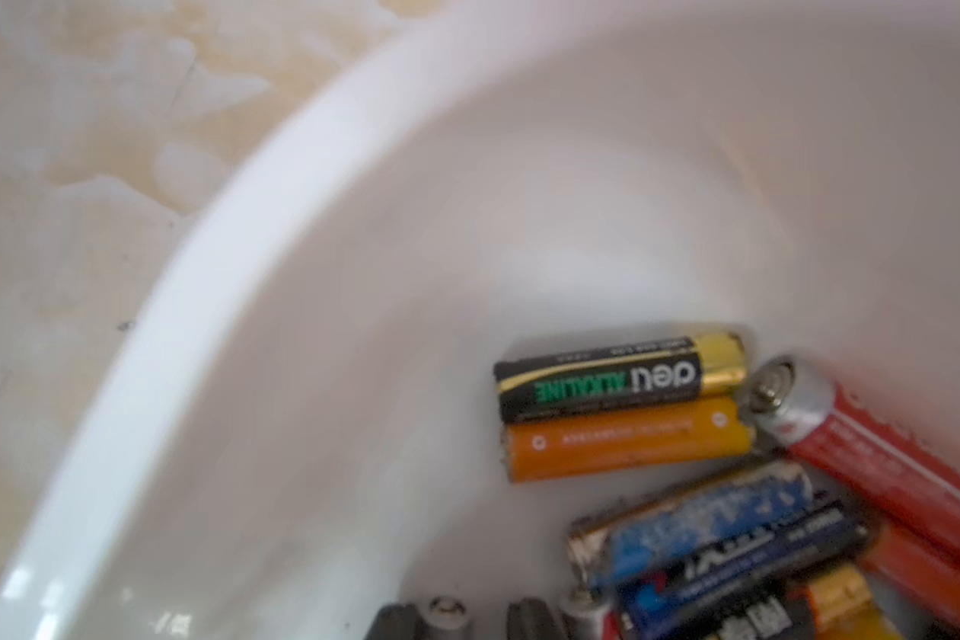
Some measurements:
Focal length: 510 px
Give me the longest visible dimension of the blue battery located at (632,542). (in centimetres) roughly 4.4 centimetres
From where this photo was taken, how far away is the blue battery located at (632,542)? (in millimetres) roughly 89 millimetres
